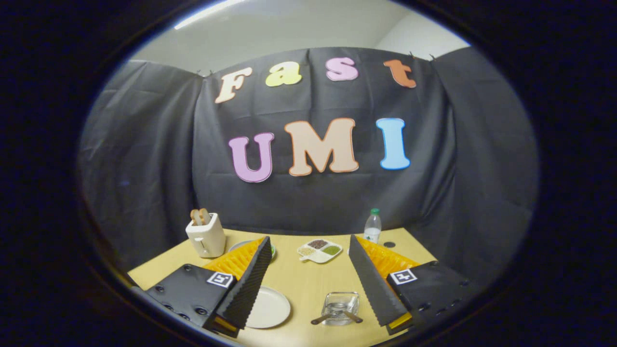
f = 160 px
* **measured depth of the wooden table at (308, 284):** 402 mm
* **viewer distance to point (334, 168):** 707 mm
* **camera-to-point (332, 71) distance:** 608 mm
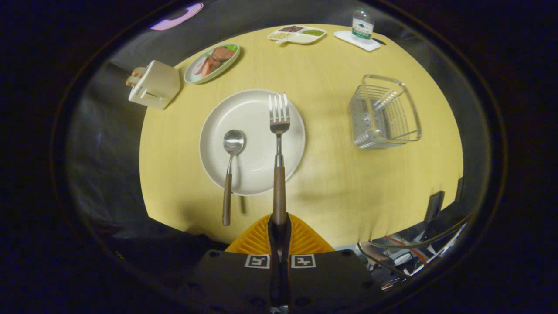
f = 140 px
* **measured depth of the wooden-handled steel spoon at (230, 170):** 237 mm
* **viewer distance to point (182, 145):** 299 mm
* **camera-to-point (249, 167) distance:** 256 mm
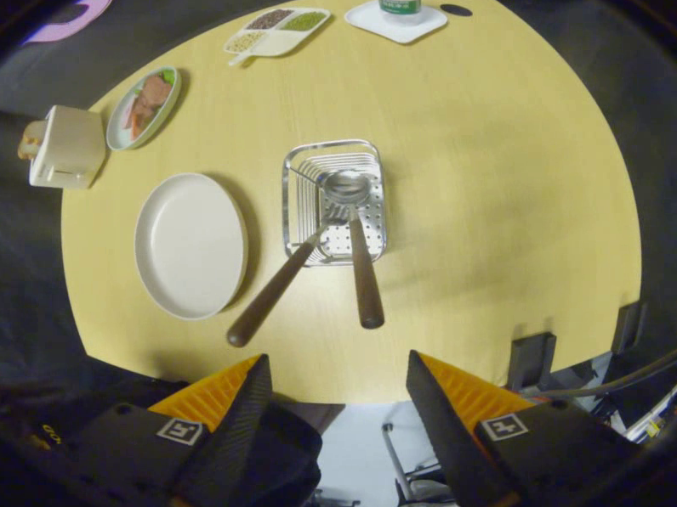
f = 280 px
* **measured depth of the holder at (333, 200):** 283 mm
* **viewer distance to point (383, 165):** 295 mm
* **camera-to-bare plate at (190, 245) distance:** 342 mm
